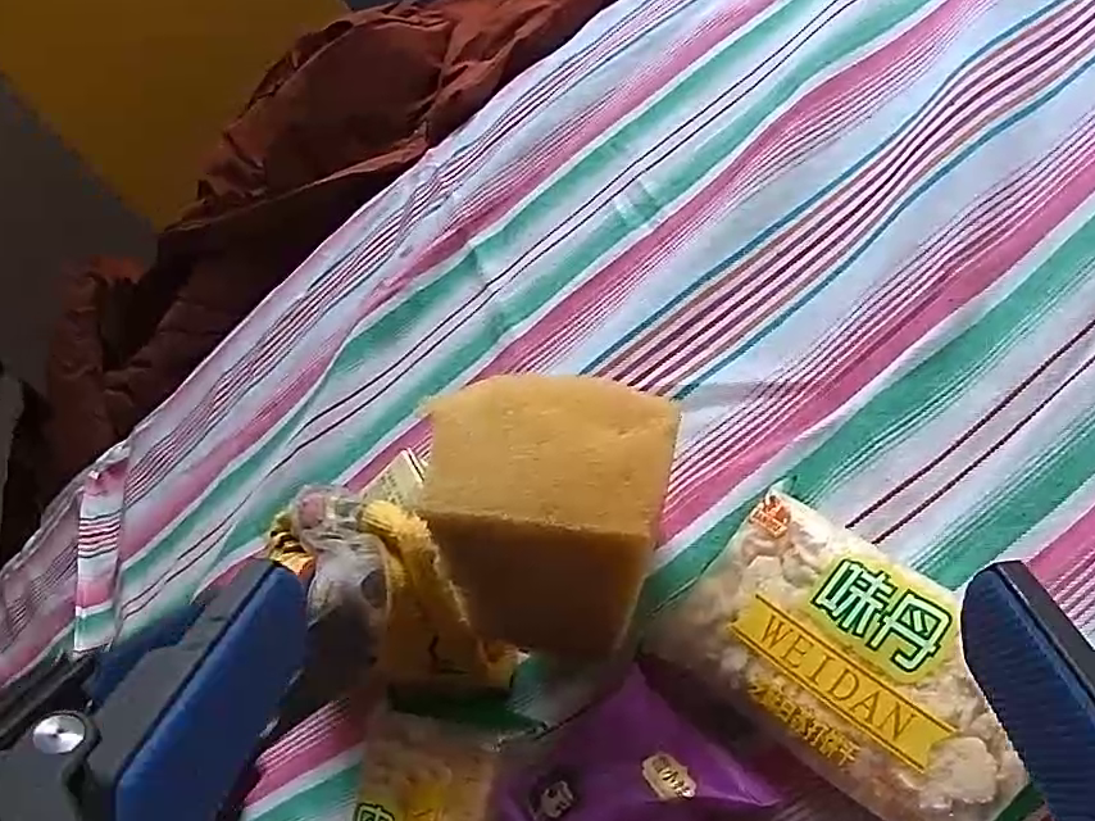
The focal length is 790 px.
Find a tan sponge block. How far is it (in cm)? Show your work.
Position in the image: (553, 507)
Edges: (422, 486), (656, 535)
Size in the image = √((656 - 422)² + (535 - 486)²) = 239 px
Physical size ≈ 5.0 cm
Depth = focal length × physical size / size in the image = 790 × 5.0 / 239 = 16.5 cm
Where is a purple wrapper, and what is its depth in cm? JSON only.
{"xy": [636, 802], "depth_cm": 15.6}
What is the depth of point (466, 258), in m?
0.343
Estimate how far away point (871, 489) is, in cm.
19.7
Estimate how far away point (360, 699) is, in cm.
24.6
